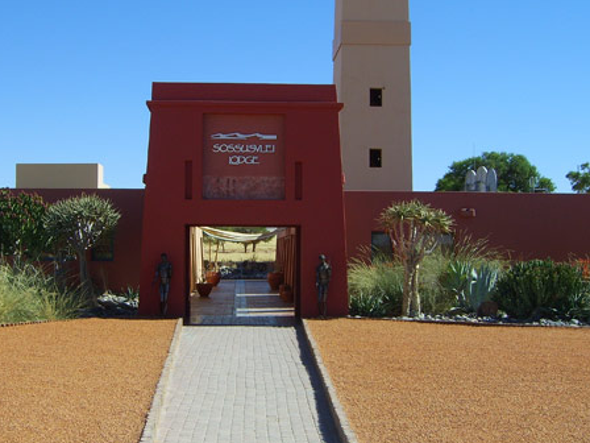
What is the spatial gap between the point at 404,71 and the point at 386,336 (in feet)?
54.2

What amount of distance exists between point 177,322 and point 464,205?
953cm

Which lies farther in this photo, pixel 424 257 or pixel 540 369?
pixel 424 257

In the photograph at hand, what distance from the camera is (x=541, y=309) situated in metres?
17.0

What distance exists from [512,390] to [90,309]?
34.2 feet

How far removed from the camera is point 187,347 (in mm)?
13126

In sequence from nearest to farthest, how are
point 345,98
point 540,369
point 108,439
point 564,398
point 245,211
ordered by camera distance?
point 108,439 → point 564,398 → point 540,369 → point 245,211 → point 345,98

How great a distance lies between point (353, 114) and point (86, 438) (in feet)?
71.8

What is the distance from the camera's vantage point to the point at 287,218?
16949mm

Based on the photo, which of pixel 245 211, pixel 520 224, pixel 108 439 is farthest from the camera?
pixel 520 224

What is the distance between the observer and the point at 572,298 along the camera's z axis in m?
17.1

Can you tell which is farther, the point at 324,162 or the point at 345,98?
the point at 345,98

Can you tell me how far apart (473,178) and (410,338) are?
506 inches

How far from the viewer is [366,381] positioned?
33.4ft

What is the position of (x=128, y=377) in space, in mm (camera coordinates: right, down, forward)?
(-2209, 2072, 9980)

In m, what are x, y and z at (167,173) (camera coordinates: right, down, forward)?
(-2.84, -1.07, 16.89)

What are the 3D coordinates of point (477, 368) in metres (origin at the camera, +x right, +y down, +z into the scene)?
(2.61, 2.11, 11.13)

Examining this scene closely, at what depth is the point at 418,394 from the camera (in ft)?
31.2

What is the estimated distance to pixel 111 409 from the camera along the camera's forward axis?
8.40 meters

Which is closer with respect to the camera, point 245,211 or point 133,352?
point 133,352

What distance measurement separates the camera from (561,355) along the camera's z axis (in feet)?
40.3

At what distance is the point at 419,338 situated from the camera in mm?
13795

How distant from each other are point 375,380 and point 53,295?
340 inches
